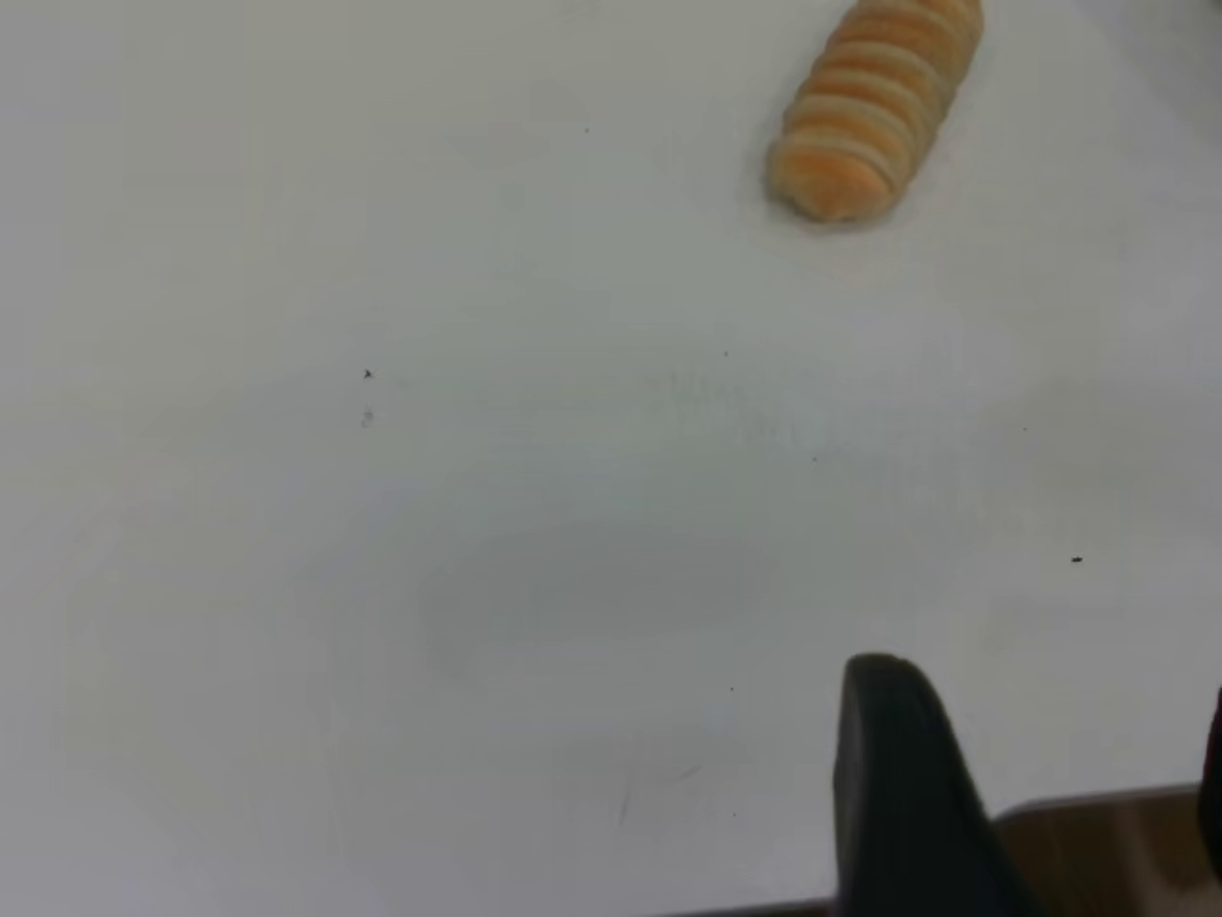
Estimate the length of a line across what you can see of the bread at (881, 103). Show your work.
Actual span ~ 6.5 cm
Endpoints: (812, 67), (939, 133)
Apparent span = sqrt((939 - 812)**2 + (133 - 67)**2) = 143 px
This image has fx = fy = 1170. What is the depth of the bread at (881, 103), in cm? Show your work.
Depth = focal length * actual span / apparent span = 1170 * 6.5 / 143 = 53.2 cm
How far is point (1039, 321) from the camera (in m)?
0.506
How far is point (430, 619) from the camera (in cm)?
44.8
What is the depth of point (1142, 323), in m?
0.504
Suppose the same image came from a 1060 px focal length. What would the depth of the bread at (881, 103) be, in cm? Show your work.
Depth = focal length * actual span / apparent span = 1060 * 6.5 / 143 = 48.2 cm
